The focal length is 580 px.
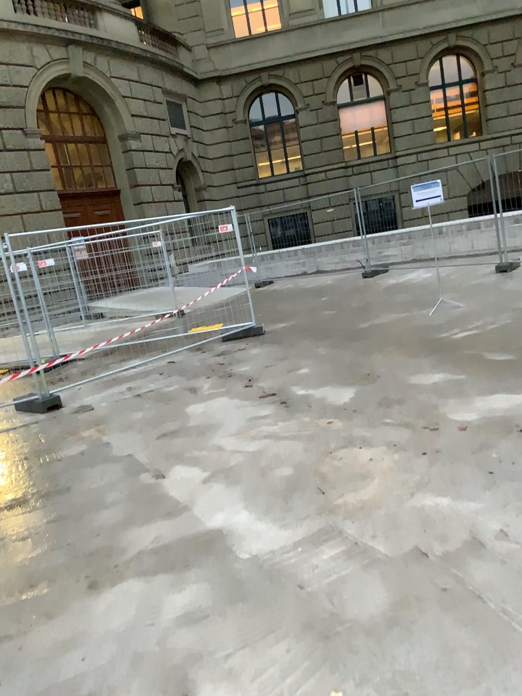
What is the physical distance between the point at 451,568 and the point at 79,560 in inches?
71.7

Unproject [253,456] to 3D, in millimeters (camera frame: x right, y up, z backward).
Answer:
(-47, -796, -3945)

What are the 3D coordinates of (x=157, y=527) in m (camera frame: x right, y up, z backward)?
(-0.56, -1.02, -3.15)

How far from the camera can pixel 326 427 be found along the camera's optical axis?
4.29 metres

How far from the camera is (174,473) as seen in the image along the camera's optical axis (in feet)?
12.7

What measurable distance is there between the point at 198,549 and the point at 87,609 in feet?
1.90

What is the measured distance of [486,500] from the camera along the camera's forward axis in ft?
9.17

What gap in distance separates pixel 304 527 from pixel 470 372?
8.85 feet

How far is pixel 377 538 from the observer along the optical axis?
105 inches

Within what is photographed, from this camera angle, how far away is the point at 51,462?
179 inches

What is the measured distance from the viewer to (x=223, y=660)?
2.04 m

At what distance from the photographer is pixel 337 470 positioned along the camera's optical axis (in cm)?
349

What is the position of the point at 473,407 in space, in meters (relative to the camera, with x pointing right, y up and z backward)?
(1.50, -0.48, -4.07)

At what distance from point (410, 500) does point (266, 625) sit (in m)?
1.11

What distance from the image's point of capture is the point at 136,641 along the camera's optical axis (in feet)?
7.29

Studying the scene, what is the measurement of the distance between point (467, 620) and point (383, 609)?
30cm

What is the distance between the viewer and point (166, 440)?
15.0ft
